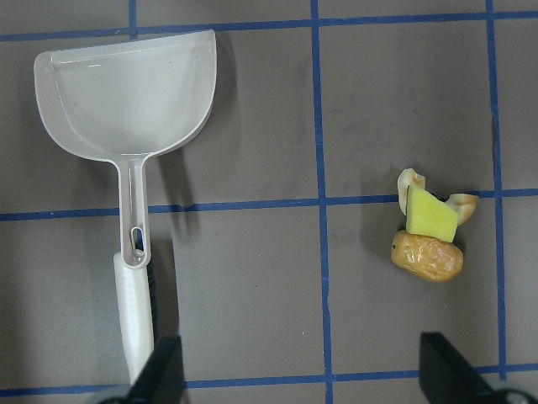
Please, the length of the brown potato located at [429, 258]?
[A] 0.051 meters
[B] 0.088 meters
B
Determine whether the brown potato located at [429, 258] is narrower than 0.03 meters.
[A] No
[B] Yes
A
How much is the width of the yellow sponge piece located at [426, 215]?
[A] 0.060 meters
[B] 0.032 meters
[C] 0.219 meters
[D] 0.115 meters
A
